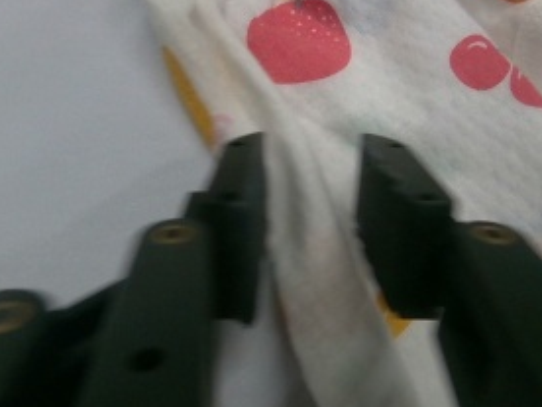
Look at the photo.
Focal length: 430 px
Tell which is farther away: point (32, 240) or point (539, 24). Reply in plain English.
Between point (32, 240) and point (539, 24), the greater distance from the camera belongs to point (539, 24).
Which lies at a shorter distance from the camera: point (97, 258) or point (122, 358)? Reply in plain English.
Comparing point (97, 258) with point (122, 358), the nearer to the camera is point (122, 358).
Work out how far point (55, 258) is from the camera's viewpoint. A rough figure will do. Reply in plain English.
Point (55, 258) sits 97 mm from the camera.
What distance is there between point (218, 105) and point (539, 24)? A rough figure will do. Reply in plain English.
Point (218, 105) and point (539, 24) sit about 95 mm from each other.
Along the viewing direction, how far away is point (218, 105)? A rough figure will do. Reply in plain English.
The estimated depth of point (218, 105) from the camera is 103 mm.
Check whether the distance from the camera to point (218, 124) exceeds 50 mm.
Yes
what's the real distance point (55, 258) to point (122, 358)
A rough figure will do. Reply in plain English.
distance from point (55, 258) to point (122, 358) is roughly 58 mm
